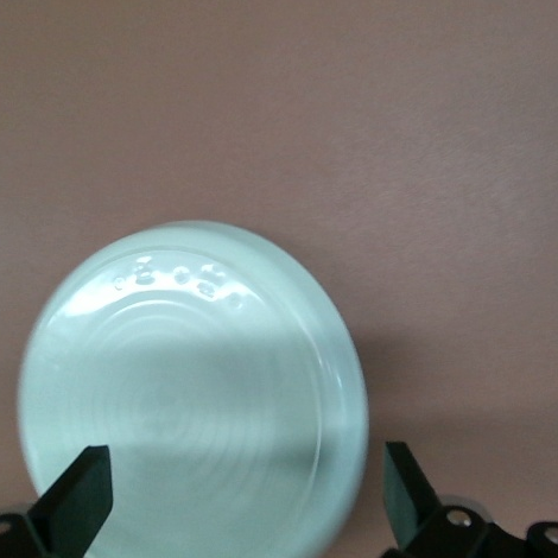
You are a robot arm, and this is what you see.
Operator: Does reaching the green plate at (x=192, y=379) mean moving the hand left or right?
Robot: left
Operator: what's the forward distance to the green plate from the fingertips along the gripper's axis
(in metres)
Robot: around 0.056m
